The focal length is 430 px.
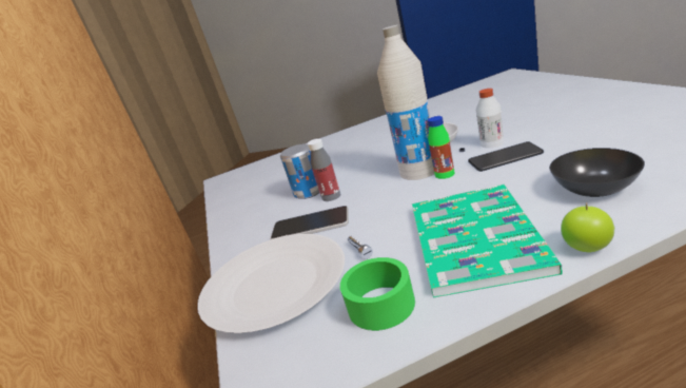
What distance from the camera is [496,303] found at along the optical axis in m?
0.544

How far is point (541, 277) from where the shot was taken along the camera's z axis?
0.561 metres

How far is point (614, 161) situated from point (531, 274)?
314 mm

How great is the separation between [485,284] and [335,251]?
25.2cm

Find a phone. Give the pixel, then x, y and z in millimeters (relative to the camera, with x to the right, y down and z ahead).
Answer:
[312, 222], at (-61, 58, 854)

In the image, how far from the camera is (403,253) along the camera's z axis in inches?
27.31

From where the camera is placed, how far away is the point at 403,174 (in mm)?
938

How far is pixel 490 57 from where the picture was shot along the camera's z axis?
2337 mm

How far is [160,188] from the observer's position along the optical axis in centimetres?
123.6

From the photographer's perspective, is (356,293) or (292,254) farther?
(292,254)

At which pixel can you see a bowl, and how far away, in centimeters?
(596, 171), 74.3 centimeters

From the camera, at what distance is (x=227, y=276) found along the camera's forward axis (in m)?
0.747

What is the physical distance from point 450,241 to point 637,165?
1.080 ft

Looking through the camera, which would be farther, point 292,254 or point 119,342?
point 292,254

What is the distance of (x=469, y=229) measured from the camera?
675mm

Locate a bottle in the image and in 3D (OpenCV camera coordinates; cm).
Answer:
[406,107], at (12.5, -17.2, 85.2)

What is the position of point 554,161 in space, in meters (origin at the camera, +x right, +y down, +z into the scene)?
(0.369, -0.056, 0.746)

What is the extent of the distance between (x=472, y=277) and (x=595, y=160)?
363 mm

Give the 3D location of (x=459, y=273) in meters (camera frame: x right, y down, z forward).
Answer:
(0.161, 0.110, 0.586)

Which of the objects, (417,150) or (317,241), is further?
(417,150)
